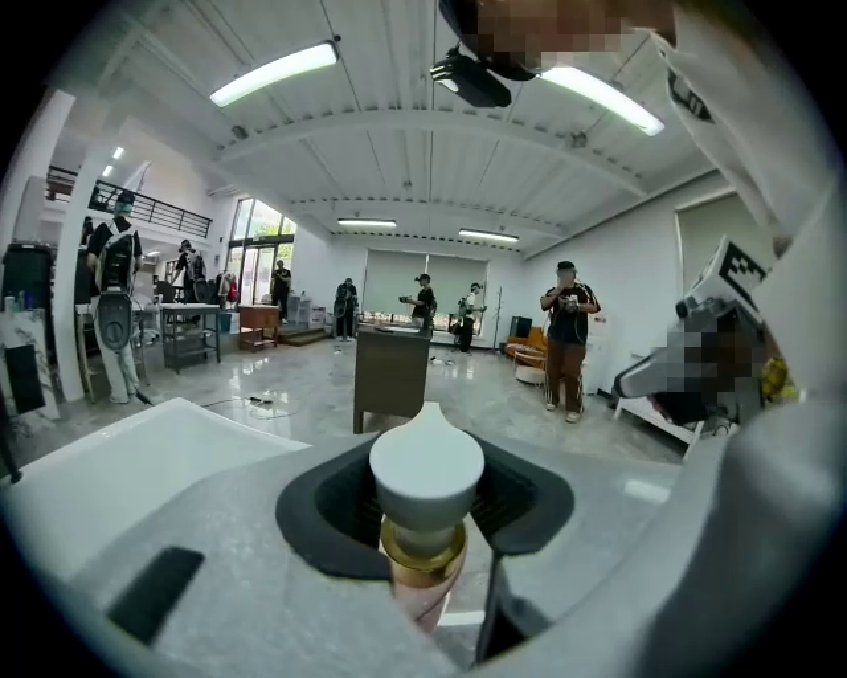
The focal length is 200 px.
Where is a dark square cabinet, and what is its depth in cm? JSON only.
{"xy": [392, 376], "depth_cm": 126.6}
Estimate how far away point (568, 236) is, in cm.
316.7
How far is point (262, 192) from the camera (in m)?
2.442
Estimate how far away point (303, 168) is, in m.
2.244
